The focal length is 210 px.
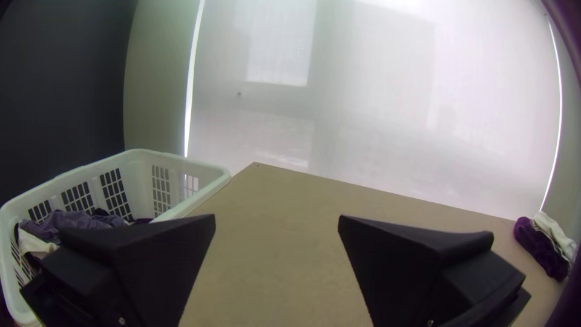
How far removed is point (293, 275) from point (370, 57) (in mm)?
630

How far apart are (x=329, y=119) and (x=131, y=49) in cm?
110.0

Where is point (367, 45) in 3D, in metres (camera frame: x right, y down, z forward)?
(0.288, -0.382, 0.528)

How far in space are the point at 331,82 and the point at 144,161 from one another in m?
0.65

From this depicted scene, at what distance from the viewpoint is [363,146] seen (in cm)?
62.7

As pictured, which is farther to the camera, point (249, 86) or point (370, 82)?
point (249, 86)

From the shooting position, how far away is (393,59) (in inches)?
20.26

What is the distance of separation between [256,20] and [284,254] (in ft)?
2.38

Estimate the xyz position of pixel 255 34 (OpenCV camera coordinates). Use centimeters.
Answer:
(-7.0, -46.0, 61.8)

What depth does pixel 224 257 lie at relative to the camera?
0.22 metres

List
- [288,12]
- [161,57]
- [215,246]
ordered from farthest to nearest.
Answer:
[161,57] → [288,12] → [215,246]

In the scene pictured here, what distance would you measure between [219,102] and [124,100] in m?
0.70

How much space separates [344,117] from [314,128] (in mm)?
106

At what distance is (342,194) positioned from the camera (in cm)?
41.5

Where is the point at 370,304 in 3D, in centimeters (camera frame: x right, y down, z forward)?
(4.1, 5.9, 6.9)

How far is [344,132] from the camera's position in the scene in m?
0.64

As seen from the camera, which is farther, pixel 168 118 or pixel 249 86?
pixel 168 118

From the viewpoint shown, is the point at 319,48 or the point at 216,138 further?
the point at 216,138

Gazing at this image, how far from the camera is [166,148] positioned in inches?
35.12

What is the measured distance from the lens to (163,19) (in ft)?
2.32

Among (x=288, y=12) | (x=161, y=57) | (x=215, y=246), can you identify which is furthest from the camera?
(x=161, y=57)

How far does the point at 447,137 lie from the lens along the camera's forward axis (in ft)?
1.70

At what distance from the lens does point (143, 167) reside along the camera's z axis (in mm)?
585
